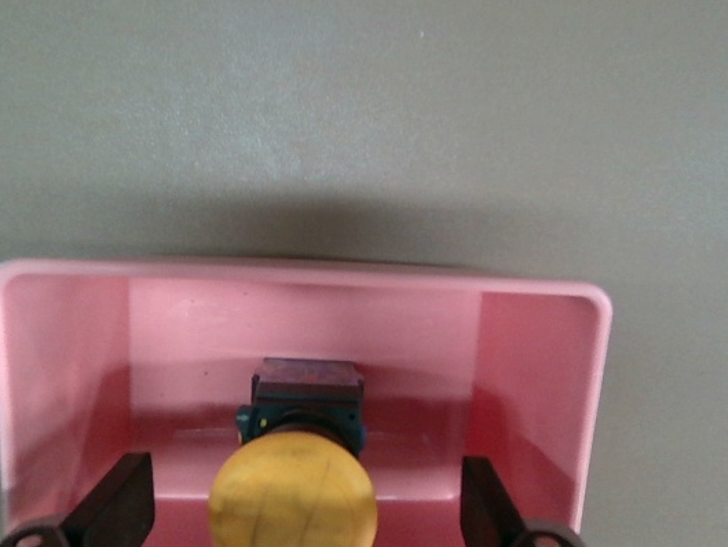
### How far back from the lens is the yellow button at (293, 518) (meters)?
0.115 m

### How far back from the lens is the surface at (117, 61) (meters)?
0.172 m

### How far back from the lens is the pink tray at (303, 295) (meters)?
0.189 m

